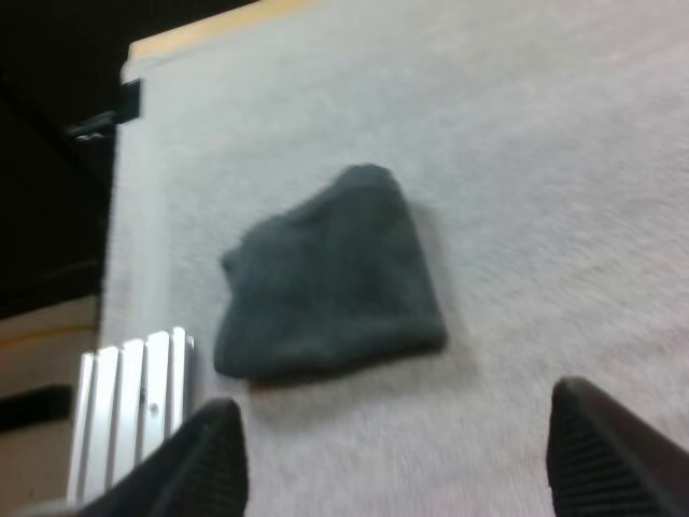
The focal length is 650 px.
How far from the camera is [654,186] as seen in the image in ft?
1.421

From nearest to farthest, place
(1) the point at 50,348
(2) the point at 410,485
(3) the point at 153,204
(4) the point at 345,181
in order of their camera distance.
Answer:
1. (2) the point at 410,485
2. (4) the point at 345,181
3. (3) the point at 153,204
4. (1) the point at 50,348

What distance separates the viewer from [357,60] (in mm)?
608

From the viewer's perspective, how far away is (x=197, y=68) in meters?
0.673

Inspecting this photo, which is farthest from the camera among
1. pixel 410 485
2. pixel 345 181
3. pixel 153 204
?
pixel 153 204

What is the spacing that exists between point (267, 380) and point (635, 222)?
0.252 metres

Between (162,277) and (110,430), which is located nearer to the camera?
(110,430)

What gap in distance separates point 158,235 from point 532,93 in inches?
12.57

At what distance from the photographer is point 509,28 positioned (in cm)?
58.1

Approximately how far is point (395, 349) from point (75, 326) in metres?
1.272

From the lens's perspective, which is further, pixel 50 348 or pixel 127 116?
pixel 50 348

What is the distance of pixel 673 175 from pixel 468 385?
20.1 cm

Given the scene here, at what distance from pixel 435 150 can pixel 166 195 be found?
9.19 inches

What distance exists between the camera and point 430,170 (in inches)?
19.55

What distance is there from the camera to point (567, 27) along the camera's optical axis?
0.561 metres

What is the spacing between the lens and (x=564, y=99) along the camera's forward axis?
507mm

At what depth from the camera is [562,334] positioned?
0.379m

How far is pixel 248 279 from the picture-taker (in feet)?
1.347

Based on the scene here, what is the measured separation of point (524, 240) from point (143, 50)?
0.492 meters

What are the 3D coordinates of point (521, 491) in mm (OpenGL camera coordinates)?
(82, -111, -330)

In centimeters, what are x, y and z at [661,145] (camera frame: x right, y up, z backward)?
(20.8, 8.5, -45.4)

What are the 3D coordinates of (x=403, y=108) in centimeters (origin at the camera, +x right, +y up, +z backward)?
(3.8, 13.6, -55.0)
